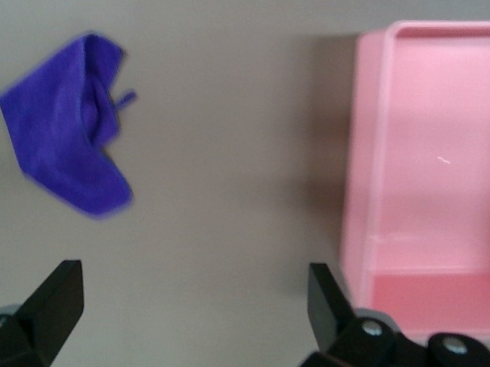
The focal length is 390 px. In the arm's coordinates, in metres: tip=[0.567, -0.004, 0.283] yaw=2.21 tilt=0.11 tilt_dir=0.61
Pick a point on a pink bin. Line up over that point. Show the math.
Pink bin: at (441, 245)
Where the gripper would land: (213, 127)
Offset right in the picture ≈ 0.286 m
Offset up in the picture ≈ -0.157 m
Picture right, in the arm's axes = (cos(yaw), sin(yaw)) = (cos(2.21), sin(2.21)) = (-0.597, 0.803)
Picture up, in the arm's axes = (-sin(yaw), cos(yaw)) = (-0.803, -0.597)
Move = offset right × picture right + offset up × picture up = 0.286 × (-0.597, 0.803) + (-0.157) × (-0.803, -0.597) = (-0.045, 0.323) m
Goal = tip + move = (0.567, -0.004) + (-0.045, 0.323) = (0.522, 0.319) m
Length of the move = √((-0.045)² + 0.323²) = 0.326 m
Lined up to begin with (within 0.02 m)? 0.326 ≥ 0.02, so no
